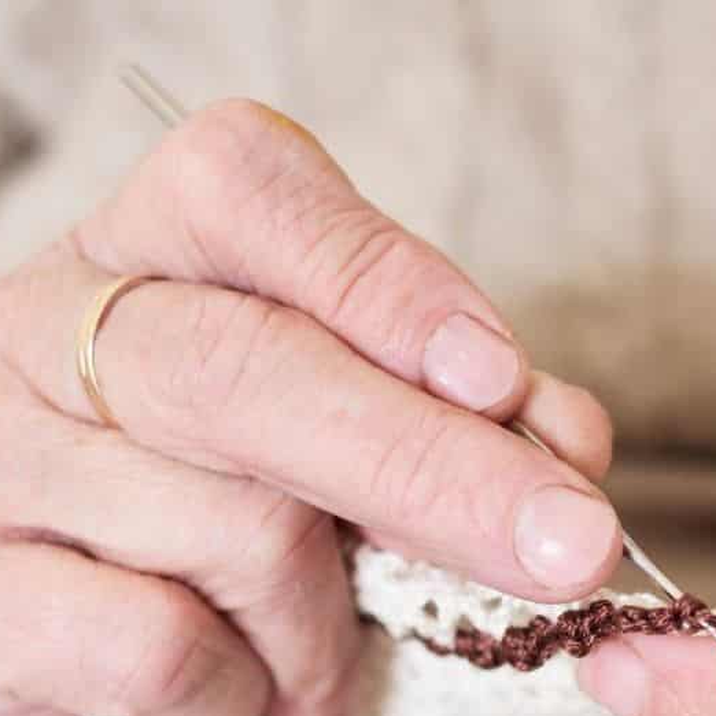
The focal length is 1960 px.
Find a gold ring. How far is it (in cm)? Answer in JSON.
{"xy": [91, 342], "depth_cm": 24.3}
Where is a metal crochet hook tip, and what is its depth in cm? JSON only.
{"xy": [179, 113], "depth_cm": 26.6}
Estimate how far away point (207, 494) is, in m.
0.25
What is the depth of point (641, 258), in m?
0.33
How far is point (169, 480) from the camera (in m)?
0.25
